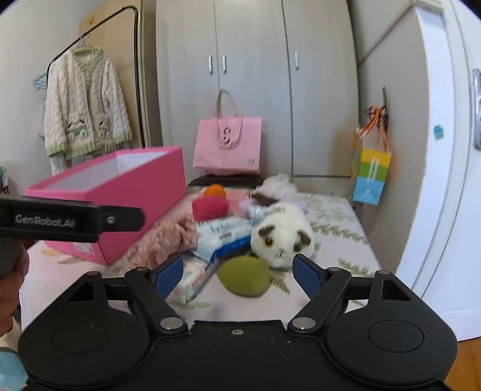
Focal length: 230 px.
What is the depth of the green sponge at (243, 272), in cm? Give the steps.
Actual span ≈ 4.3 cm
Endpoints: (243, 255), (243, 297)
Apparent span = 297 − 255 = 42 px
Depth = focal length × actual span ÷ apparent span = 230 × 4.3 ÷ 42 = 23.5 cm
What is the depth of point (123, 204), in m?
0.290
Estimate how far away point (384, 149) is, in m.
0.618
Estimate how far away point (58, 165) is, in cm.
89.4
